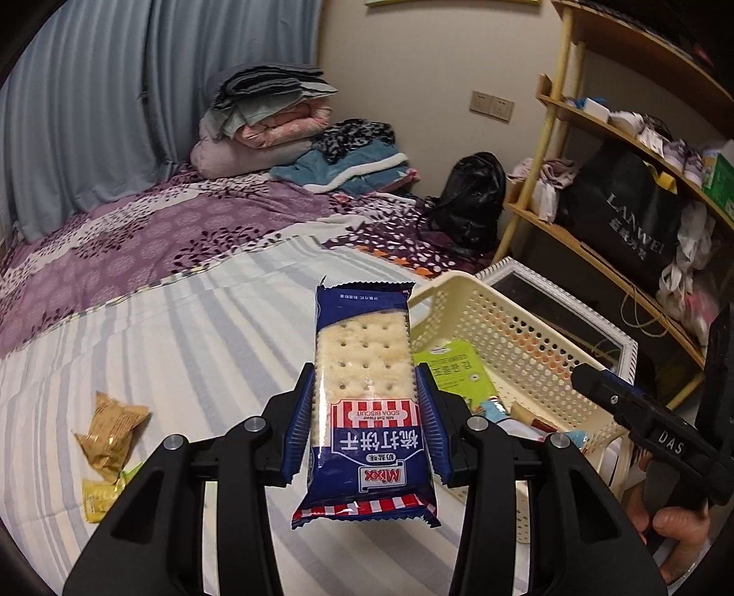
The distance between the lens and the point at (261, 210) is 868 mm.
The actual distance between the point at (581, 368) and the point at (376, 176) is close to 1109 mm.
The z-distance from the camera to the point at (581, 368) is 138 mm.
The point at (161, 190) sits 960 mm from the camera.
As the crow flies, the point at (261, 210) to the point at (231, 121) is 495 mm.
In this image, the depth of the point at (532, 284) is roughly 585 mm.
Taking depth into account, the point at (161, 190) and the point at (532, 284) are 1440 mm apart.
